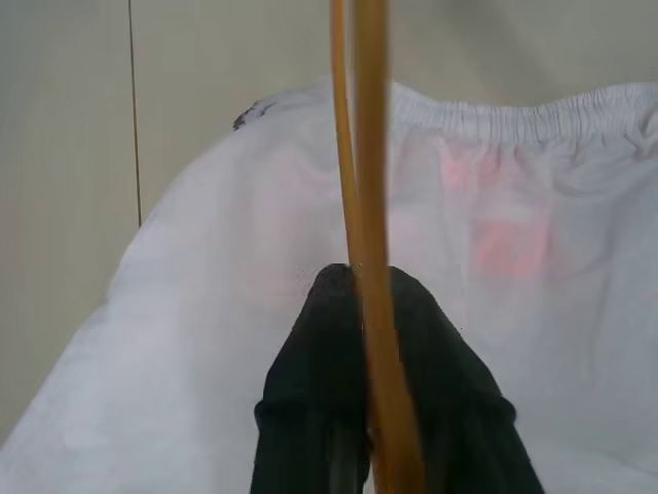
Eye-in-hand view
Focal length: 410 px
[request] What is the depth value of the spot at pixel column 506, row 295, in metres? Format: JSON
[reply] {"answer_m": 0.209}
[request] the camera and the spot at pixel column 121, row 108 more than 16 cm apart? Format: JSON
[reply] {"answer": true}
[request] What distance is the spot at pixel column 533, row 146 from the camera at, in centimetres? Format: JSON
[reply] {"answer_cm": 23.9}
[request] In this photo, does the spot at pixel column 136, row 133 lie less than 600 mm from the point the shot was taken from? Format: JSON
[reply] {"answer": true}
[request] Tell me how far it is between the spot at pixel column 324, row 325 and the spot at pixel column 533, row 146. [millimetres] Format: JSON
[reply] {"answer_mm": 224}
